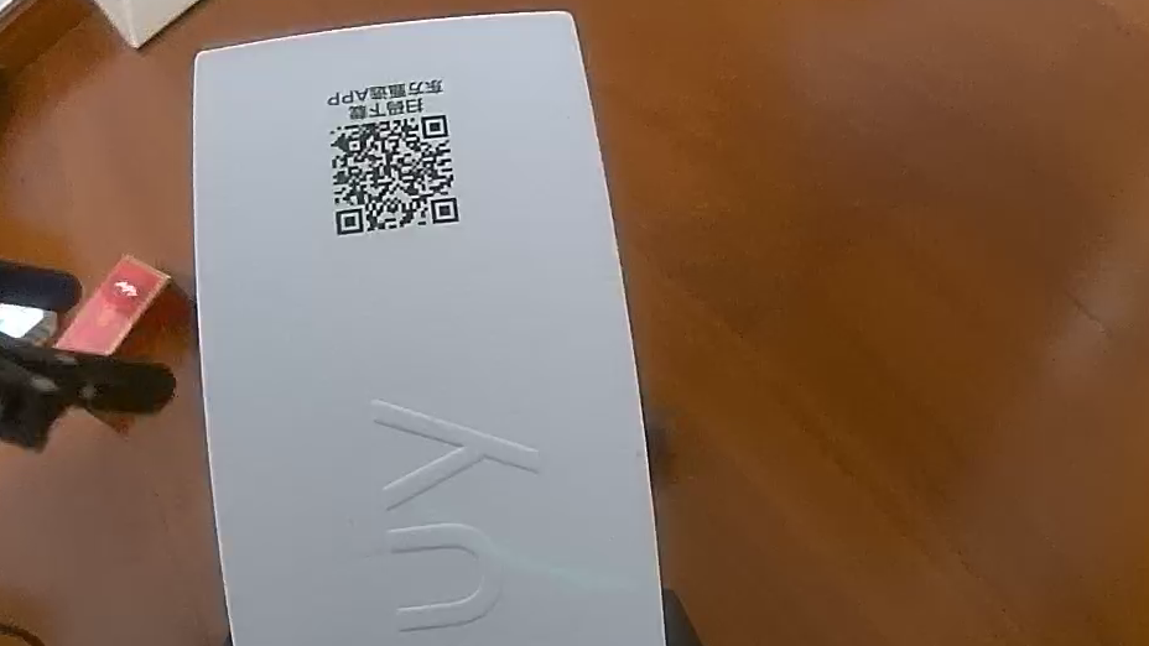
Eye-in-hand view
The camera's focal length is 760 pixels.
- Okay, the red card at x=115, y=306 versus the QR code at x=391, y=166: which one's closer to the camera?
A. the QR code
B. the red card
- A. the QR code
